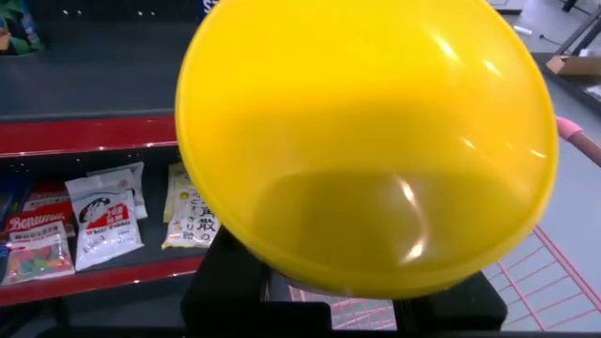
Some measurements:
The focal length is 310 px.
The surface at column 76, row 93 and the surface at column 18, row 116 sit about 69 mm from each other.
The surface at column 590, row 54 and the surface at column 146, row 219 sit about 3099 mm from each other.
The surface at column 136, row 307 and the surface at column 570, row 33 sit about 4544 mm from each other.
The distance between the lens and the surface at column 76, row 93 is 414 mm.
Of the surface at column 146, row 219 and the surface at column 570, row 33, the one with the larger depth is the surface at column 570, row 33.
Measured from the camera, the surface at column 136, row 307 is 987 mm away.
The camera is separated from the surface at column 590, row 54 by 2253 mm.
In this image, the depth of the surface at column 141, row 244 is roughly 703 mm.
